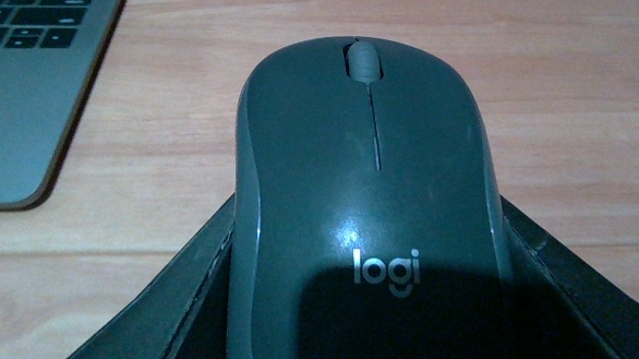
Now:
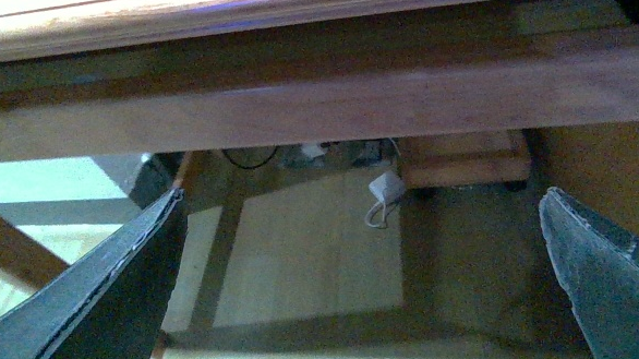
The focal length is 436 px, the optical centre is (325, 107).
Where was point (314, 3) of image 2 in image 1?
out of view
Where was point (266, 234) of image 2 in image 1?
hidden
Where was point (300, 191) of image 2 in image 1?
hidden
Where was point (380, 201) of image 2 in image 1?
hidden
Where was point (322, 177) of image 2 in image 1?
hidden
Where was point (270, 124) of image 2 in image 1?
out of view
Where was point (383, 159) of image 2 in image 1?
hidden
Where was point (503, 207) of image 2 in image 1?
hidden
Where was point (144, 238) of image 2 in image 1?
on the gripper
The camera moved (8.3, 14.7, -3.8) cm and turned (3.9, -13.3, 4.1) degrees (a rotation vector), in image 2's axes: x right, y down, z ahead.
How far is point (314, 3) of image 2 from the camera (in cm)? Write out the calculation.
Same point in image 1: out of view, so can't triangulate
Depth by eye ≈ 16.6 cm
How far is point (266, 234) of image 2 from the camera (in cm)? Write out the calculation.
Same point in image 1: hidden, so can't triangulate
Depth by eye ≈ 97.5 cm
